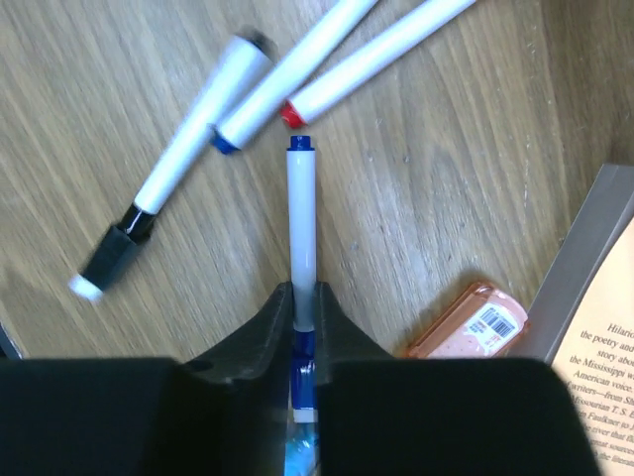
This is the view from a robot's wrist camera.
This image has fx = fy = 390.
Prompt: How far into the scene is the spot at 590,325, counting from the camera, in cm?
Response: 13.4cm

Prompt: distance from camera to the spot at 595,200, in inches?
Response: 5.5in

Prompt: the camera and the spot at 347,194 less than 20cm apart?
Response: Yes

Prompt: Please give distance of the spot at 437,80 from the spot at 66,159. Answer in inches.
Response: 5.3in

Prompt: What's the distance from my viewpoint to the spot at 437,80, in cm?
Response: 13.4cm

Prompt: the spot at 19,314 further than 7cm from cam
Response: Yes

